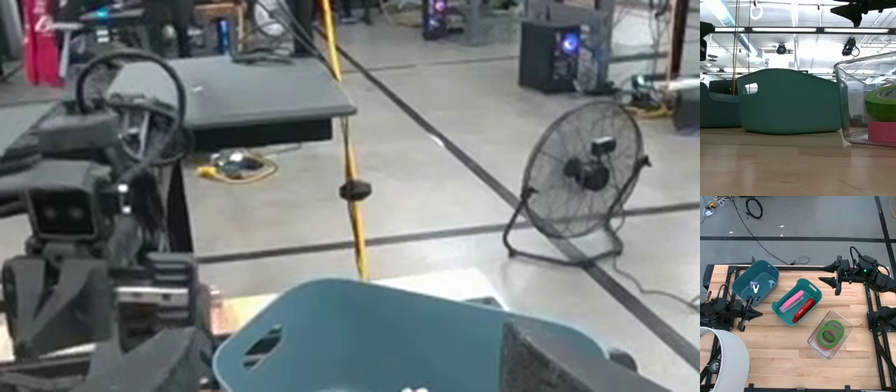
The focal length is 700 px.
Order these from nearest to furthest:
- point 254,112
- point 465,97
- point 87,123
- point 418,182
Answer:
point 87,123
point 254,112
point 418,182
point 465,97

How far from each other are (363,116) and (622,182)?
2.295 m

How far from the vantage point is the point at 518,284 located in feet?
8.601

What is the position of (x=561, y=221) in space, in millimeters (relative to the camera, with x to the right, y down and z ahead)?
(803, 102, 2743)

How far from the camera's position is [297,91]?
4.190 ft

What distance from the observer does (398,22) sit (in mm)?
6549

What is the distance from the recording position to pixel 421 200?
3.376 metres

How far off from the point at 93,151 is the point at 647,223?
2903mm

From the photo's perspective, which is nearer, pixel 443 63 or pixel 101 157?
pixel 101 157

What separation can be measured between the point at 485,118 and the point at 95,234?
4260mm

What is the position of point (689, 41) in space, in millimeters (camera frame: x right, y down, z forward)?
(2240, -1018, 4854)

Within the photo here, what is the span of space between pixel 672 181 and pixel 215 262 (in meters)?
2.182

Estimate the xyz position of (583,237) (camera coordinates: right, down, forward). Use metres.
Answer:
(0.885, 0.160, 2.744)

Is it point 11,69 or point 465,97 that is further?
point 11,69

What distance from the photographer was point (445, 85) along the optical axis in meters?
5.290

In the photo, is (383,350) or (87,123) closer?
(87,123)

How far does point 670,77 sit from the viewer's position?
174.10 inches

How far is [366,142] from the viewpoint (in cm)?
426.2

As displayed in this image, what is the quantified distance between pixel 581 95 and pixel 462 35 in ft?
6.024

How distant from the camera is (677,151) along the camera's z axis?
3813 millimetres

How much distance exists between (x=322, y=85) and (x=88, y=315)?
91.2 cm

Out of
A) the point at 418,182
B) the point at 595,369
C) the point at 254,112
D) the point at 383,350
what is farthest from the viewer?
the point at 418,182

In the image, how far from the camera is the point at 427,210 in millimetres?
3265
